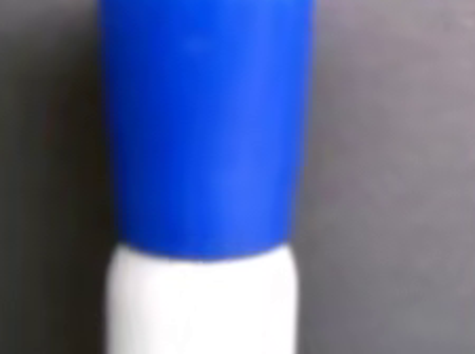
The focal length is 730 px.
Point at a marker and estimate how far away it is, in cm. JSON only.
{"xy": [207, 38], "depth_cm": 5.2}
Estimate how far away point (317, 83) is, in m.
0.071
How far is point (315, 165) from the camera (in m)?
0.073
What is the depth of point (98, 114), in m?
0.072
